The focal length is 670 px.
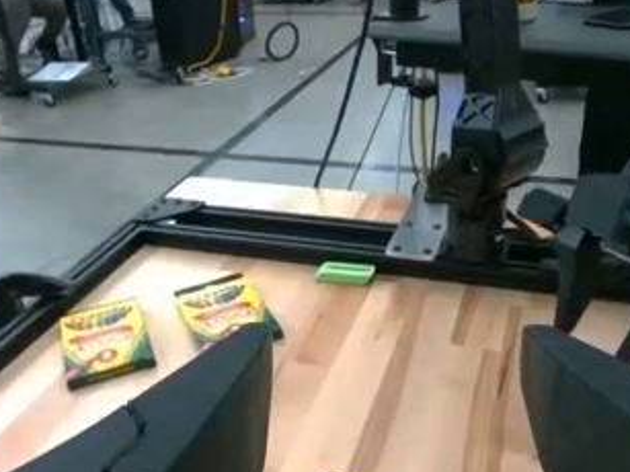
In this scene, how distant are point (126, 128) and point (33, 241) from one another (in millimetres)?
1227

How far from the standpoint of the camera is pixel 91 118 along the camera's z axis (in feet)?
12.645

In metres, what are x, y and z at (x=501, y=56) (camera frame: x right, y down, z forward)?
(0.157, -0.150, 0.551)

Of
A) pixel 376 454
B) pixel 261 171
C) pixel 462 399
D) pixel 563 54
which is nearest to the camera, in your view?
pixel 376 454

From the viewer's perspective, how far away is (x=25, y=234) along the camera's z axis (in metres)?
2.664

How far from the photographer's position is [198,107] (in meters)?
3.895

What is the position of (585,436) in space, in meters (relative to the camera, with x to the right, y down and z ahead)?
(0.034, 0.025, 0.083)

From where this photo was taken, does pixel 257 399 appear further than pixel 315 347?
No

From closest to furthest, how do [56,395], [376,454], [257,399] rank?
[257,399]
[376,454]
[56,395]

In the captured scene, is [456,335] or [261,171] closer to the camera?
[456,335]

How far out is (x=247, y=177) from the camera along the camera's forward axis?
299.3 centimetres

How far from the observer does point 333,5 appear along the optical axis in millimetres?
6091

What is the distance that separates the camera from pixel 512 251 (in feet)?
2.112

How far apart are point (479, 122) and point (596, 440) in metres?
0.512

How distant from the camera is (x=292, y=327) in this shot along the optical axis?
1.962 feet

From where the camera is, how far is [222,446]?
0.078 metres

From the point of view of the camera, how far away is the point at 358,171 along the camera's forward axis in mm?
3014

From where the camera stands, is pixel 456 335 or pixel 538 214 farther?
pixel 456 335

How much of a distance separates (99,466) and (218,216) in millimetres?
712

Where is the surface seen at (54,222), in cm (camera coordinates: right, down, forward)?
(-105.9, -5.4, 273.6)

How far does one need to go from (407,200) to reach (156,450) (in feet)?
2.453

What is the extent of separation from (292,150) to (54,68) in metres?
1.925

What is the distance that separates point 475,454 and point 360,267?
0.811ft
